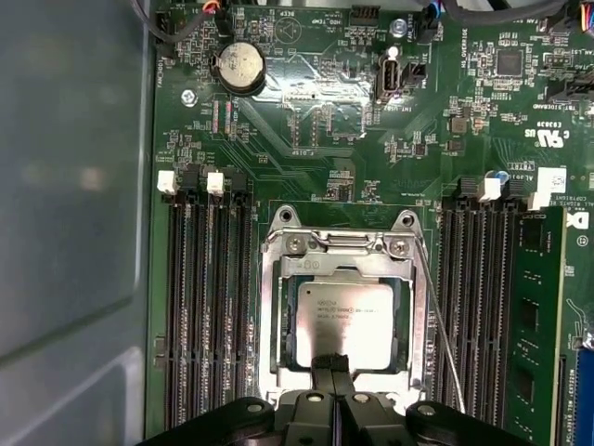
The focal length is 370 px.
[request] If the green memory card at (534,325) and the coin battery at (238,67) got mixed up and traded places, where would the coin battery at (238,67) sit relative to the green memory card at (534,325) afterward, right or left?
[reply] Right.
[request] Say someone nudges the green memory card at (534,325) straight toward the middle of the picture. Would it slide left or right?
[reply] Left.
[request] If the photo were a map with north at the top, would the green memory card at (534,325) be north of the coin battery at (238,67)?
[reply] No.
